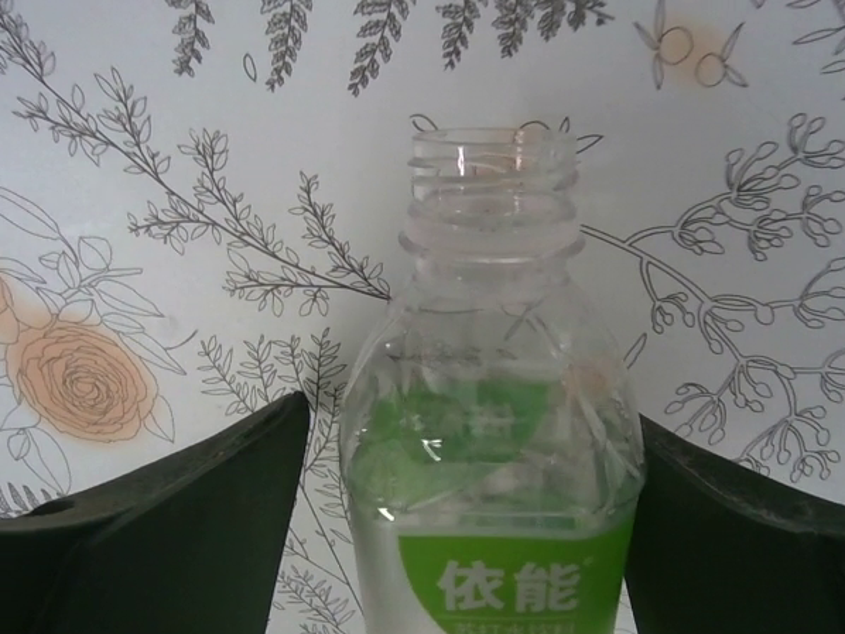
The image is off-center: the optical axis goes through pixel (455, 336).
Question: What translation, in mm, carries the fingertip point onto the bottle? Express it along the camera axes: x right, y forward, z up.
Answer: (8, -53, -1)

Question: Taking the camera as the origin, where is the green label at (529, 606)? Express it as x, y, z in mm along x right, y forward, z up.
Answer: (14, 103, -50)

